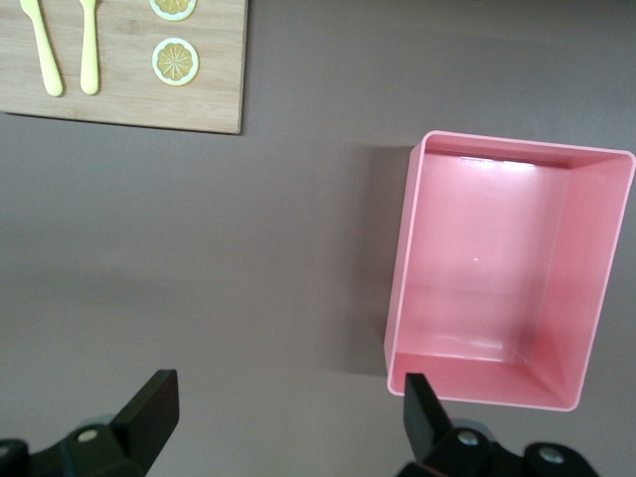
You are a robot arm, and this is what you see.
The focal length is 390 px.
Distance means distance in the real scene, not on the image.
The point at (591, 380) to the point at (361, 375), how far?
34.9 centimeters
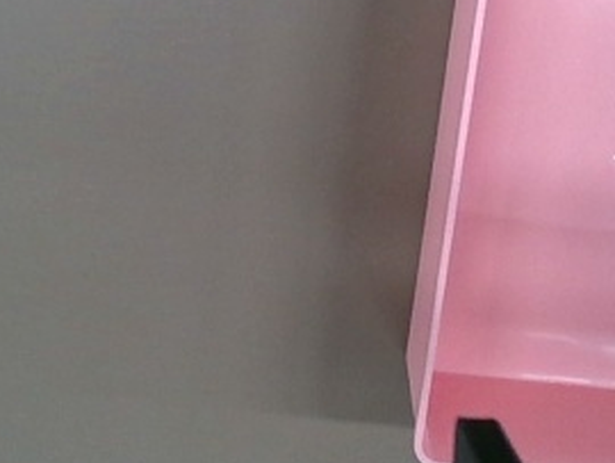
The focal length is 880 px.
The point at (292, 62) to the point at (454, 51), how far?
9.8 centimeters
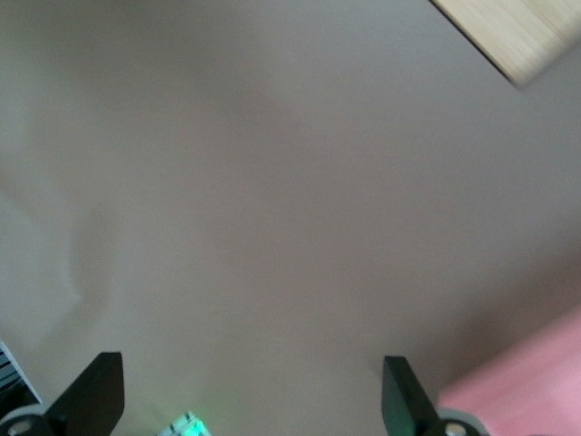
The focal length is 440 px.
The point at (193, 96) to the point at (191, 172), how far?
10.2 centimeters
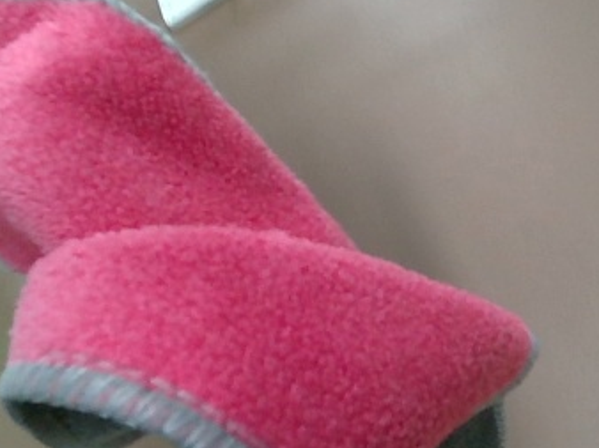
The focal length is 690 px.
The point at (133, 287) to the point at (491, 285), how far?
39.0 centimeters
